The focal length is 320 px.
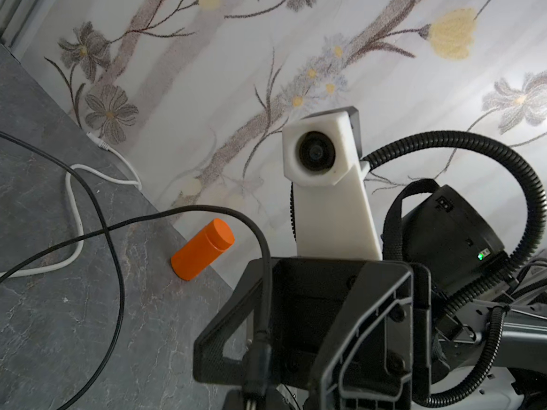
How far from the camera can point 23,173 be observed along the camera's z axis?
0.405 m

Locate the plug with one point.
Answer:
(256, 360)

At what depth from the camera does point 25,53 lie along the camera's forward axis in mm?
615

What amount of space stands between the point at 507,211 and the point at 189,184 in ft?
2.189

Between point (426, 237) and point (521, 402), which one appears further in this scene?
point (521, 402)

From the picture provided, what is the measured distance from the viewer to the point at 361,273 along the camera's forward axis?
153mm

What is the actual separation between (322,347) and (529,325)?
32.2 cm

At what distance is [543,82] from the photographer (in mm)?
605

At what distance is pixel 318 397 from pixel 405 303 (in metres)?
0.054

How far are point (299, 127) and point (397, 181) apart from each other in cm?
57.2

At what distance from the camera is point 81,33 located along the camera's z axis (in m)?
0.603

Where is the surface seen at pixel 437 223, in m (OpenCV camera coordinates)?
(0.113, 0.013, 0.226)

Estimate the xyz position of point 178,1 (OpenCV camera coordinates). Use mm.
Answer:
(-174, -343, 585)

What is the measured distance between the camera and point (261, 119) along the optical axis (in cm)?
64.6

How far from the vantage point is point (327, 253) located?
0.176 m

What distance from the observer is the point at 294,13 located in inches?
23.18

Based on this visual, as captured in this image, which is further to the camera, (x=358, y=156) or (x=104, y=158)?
(x=104, y=158)

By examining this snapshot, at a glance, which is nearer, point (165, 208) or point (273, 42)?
point (273, 42)
